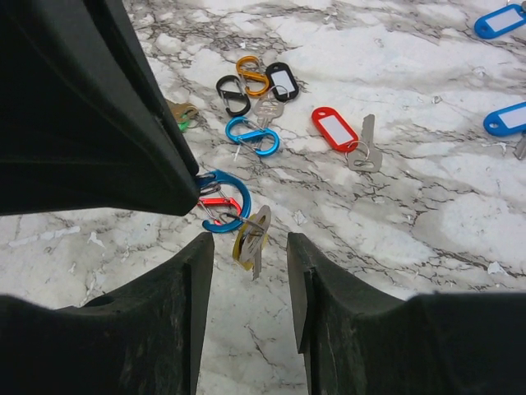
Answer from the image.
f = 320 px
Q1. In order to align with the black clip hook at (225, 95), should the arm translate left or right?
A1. left

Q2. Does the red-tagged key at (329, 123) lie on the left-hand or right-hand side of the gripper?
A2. right

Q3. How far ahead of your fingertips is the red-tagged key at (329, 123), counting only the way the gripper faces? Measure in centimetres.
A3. 12.7

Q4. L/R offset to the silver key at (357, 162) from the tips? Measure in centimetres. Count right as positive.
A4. +7.7

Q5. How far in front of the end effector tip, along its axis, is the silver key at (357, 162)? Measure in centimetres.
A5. 9.1

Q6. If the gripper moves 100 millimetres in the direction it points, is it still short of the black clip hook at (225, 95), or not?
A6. yep

